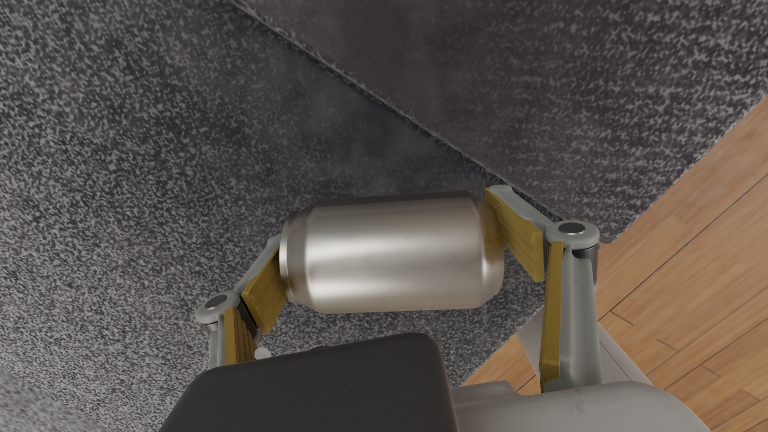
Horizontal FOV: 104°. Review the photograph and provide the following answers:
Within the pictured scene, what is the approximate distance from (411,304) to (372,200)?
58mm

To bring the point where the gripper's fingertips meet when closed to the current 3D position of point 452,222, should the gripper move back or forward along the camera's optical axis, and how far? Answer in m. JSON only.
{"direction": "back", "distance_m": 0.027}

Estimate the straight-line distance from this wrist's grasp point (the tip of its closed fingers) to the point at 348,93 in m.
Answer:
0.180

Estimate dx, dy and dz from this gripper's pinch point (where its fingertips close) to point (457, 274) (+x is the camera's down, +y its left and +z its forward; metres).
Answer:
(0.016, -0.031, -0.030)

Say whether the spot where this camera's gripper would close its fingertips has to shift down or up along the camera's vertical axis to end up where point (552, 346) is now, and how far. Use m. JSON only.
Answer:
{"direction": "down", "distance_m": 0.020}

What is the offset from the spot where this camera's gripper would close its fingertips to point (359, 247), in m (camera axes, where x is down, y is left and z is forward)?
(0.004, 0.015, -0.027)

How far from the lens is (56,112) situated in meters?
0.306

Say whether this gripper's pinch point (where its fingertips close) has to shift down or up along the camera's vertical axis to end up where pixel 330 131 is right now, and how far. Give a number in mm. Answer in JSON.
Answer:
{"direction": "up", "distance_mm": 97}

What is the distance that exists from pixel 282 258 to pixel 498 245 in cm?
10.7

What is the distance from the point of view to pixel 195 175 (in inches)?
12.92

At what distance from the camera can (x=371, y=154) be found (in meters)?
0.314

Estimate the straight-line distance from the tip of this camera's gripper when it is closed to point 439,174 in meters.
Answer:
0.167

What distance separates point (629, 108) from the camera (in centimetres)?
28.6

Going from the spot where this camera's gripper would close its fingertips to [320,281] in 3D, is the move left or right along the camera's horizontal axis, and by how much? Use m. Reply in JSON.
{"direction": "left", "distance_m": 0.034}

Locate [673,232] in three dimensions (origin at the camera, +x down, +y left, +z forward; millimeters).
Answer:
(56, -981, 1027)

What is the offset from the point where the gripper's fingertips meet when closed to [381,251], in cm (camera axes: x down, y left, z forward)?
(0.6, 0.4, -2.8)

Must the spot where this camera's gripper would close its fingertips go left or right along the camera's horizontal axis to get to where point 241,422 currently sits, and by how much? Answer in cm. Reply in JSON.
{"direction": "left", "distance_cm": 1.7}

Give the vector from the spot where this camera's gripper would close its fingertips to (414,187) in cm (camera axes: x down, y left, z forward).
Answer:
(-4.2, -3.0, 15.4)

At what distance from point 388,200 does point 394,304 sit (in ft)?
0.176

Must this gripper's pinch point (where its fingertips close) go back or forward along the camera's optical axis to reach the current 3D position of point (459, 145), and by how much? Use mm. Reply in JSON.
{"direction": "forward", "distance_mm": 134}
